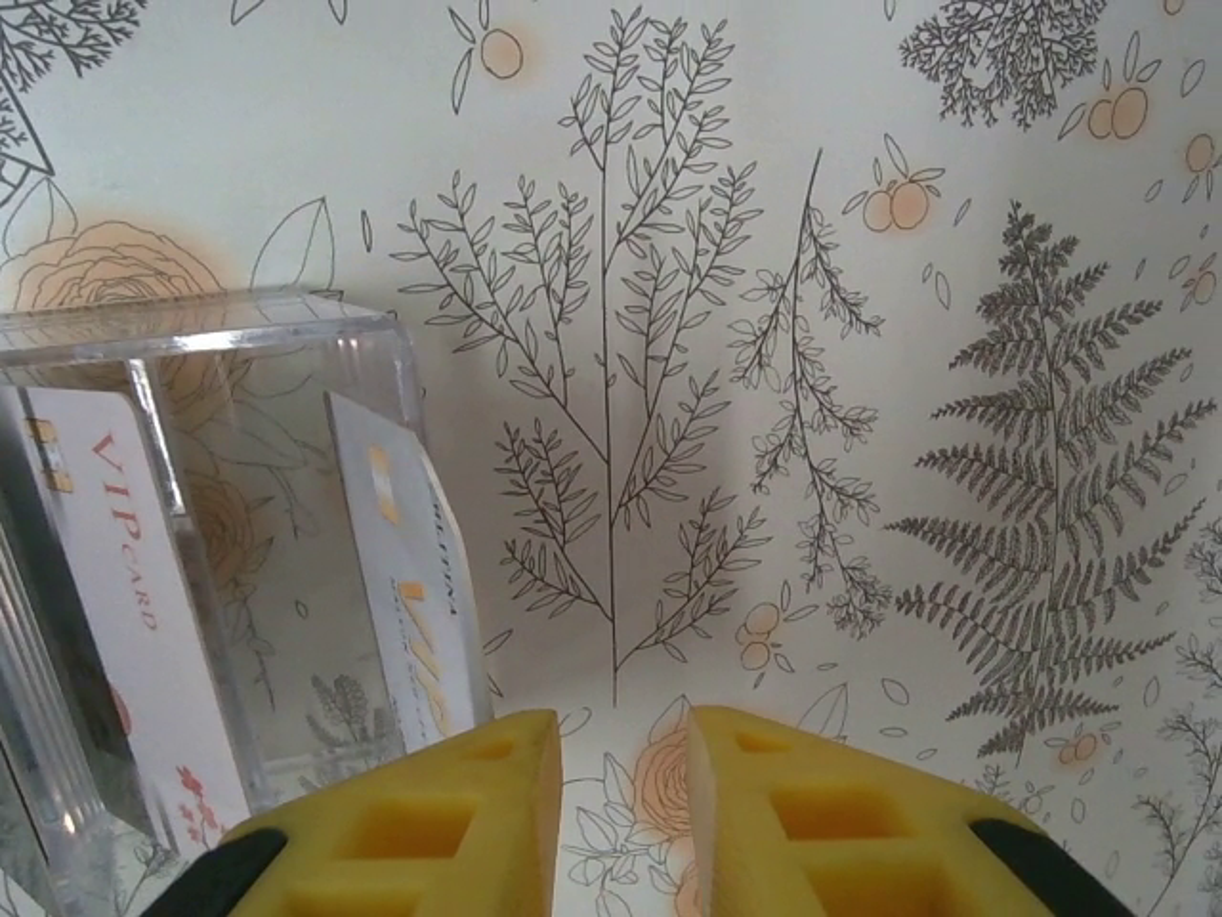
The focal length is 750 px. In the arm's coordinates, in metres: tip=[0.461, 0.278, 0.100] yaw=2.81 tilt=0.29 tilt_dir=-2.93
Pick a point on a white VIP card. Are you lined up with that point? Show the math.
White VIP card: pixel (83, 438)
Going straight down, the gripper lands at: (528, 517)
Offset right in the image ≈ -0.067 m
Offset up in the image ≈ 0.035 m
Image right, in the arm's axes = (cos(yaw), sin(yaw)) = (cos(2.81), sin(2.81)) = (-0.946, 0.326)
Image up, in the arm's axes = (-sin(yaw), cos(yaw)) = (-0.326, -0.946)
Move = offset right × image right + offset up × image up = -0.067 × (-0.946, 0.326) + 0.035 × (-0.326, -0.946) = (0.052, -0.055) m
Goal = tip + move = (0.461, 0.278) + (0.052, -0.055) = (0.513, 0.223) m
Length of the move = √(0.052² + (-0.055)²) = 0.076 m
Lined up (within 0.02 m)? 0.076 ≥ 0.02, so no
